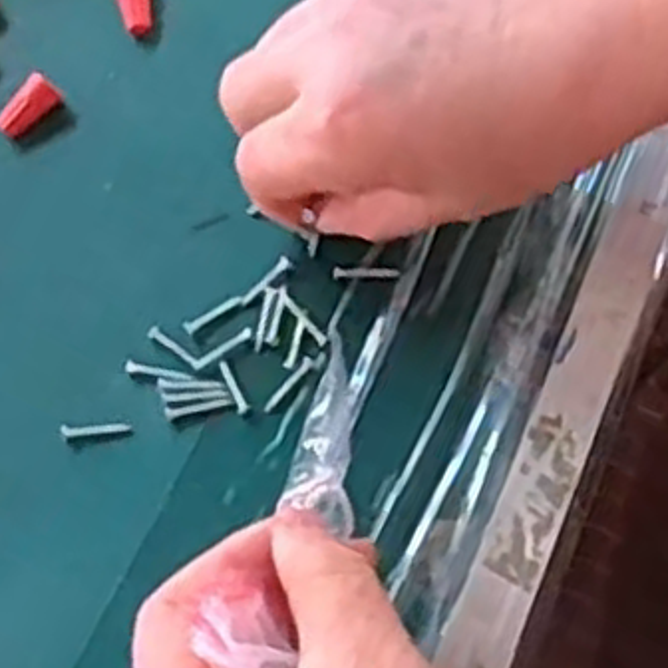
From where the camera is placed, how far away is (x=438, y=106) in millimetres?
335

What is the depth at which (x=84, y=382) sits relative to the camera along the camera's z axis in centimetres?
40.6

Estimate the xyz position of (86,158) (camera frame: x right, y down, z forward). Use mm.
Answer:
(-83, -59, 432)

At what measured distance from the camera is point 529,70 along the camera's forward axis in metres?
0.332

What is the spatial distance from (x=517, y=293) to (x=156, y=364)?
0.116 m

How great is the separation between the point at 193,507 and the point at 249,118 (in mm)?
118

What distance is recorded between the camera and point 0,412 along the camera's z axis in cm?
40.5

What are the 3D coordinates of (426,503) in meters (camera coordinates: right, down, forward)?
(0.028, 0.051, 0.393)

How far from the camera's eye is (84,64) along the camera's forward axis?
440 mm

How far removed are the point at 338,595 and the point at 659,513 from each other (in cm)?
15.9

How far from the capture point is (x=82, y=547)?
15.37 inches

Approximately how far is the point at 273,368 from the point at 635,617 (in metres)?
0.142

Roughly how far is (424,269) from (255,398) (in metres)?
0.068

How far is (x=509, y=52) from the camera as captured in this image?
331 millimetres

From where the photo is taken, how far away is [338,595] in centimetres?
30.9

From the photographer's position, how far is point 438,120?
337mm

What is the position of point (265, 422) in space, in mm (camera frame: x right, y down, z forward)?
(-21, 27, 399)
